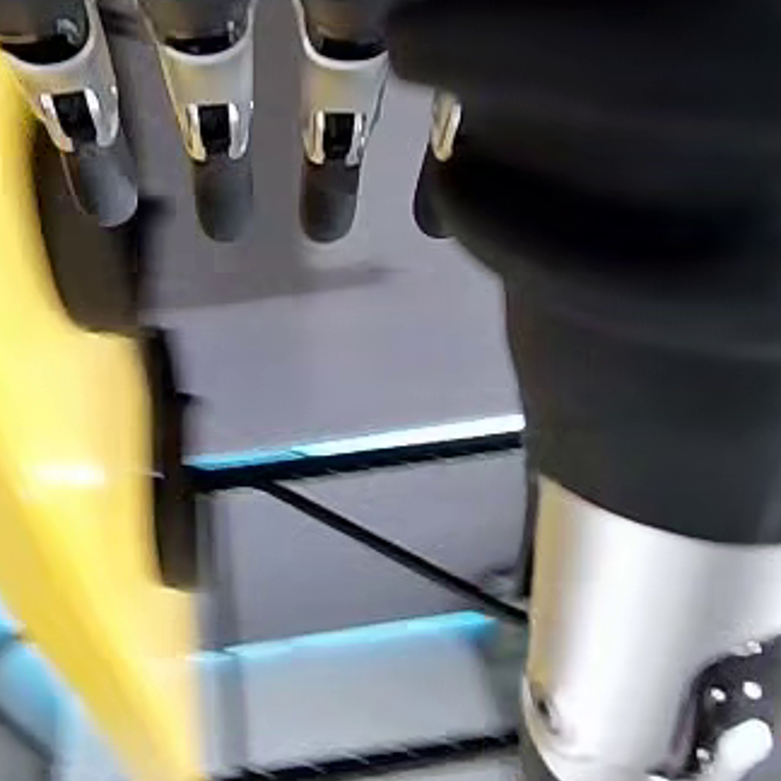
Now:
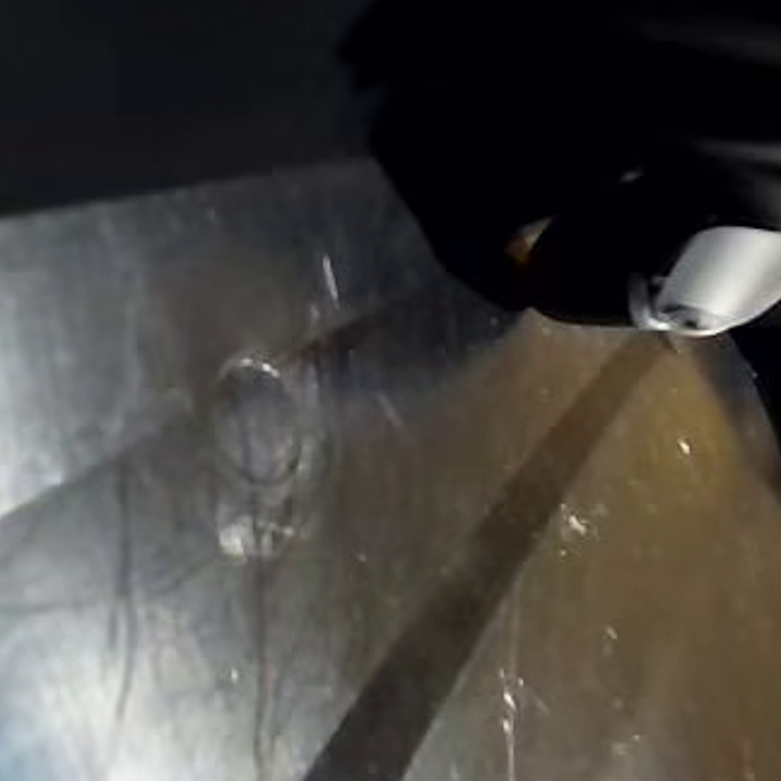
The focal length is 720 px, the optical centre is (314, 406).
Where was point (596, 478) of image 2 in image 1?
out of view
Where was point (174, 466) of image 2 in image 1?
out of view
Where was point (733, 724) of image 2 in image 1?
out of view
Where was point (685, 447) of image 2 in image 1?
out of view
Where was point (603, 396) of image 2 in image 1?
out of view
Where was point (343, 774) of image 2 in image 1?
out of view
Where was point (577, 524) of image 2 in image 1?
out of view
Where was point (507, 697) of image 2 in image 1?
out of view
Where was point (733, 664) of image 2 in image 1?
out of view
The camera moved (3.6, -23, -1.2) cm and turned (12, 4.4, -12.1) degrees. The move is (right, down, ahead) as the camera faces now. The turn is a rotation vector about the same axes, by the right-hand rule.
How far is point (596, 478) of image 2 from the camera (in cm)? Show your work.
Match in image 1: out of view, so can't triangulate
Depth by eye: about 13.7 cm
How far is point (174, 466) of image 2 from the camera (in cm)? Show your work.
Match in image 1: out of view, so can't triangulate
Depth by eye: about 12.4 cm
